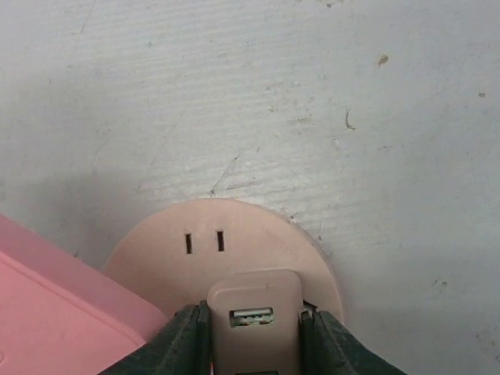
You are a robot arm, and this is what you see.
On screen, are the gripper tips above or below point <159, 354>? The gripper tips appear above point <159, 354> in the shot.
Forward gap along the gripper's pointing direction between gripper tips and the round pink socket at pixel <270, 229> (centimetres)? Moving straight along its axis, the tool tip reaches the level of the round pink socket at pixel <270, 229> after 4.2 centimetres.
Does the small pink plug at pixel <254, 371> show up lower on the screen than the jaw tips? Yes.
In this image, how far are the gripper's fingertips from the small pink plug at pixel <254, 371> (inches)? Right now, the small pink plug at pixel <254, 371> is 0.8 inches from the gripper tips.
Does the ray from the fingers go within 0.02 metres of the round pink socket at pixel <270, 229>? yes
